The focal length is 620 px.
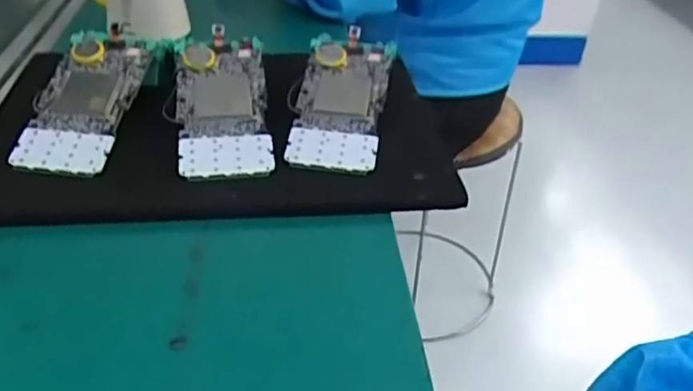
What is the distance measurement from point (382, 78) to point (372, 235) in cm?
14.0

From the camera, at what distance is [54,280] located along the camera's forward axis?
1.179ft

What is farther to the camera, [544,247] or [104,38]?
[544,247]

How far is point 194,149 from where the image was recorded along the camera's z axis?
1.435 ft

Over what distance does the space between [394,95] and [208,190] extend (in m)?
0.26

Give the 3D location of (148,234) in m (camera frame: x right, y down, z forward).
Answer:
(-0.124, 0.024, 0.389)

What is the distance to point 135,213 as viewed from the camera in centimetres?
40.1

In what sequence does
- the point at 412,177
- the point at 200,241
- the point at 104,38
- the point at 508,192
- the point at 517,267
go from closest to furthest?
the point at 200,241
the point at 412,177
the point at 104,38
the point at 508,192
the point at 517,267

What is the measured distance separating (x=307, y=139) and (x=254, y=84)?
63 millimetres

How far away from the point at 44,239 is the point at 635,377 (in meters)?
0.34

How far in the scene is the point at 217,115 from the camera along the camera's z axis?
0.46 m

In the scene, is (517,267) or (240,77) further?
(517,267)

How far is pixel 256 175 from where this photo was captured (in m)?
0.43

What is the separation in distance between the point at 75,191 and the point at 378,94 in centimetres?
23.1

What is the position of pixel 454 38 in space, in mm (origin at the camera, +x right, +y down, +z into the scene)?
(169, -245, 971)

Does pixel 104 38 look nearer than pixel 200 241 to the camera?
No

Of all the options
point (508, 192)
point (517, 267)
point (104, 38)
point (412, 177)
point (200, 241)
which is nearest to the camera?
point (200, 241)

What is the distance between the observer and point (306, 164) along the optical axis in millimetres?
445

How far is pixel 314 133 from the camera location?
46.2 centimetres

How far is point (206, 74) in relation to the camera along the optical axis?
1.576 ft

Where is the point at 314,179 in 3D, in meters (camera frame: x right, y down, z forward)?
(-0.022, -0.012, 0.439)

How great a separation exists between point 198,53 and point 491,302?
1.16 m

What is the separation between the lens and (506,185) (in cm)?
131.0
